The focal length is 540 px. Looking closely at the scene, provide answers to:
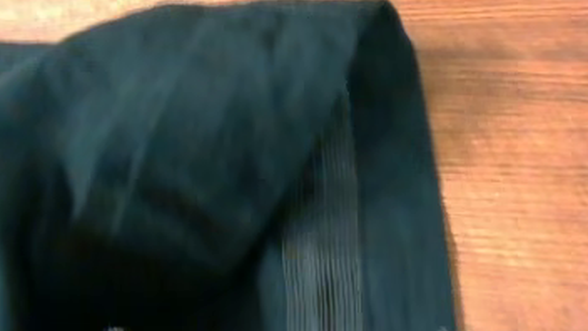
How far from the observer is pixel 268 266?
0.174m

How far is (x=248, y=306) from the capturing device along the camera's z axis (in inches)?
6.81

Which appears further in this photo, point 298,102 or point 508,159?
point 508,159

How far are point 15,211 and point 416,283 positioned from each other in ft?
0.371

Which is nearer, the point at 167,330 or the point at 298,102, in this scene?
the point at 298,102

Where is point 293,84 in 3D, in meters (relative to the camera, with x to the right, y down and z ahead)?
(0.000, -0.021, 0.143)

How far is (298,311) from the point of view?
16.9cm

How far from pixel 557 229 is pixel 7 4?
0.275 meters

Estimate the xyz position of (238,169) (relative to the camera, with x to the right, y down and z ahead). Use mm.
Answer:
(-15, 1, 149)

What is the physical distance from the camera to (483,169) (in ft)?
0.544

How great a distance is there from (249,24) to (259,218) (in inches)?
2.23

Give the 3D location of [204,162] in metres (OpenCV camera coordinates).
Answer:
(-0.024, -0.001, 0.145)

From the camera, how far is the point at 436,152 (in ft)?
0.568

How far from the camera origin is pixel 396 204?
6.61 inches

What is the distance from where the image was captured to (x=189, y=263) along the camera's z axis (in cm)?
15.8

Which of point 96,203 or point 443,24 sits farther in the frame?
point 443,24

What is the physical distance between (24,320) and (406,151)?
0.119m

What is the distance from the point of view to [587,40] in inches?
6.47

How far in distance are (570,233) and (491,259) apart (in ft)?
0.075

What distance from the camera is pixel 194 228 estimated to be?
0.501 ft

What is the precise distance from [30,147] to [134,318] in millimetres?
63
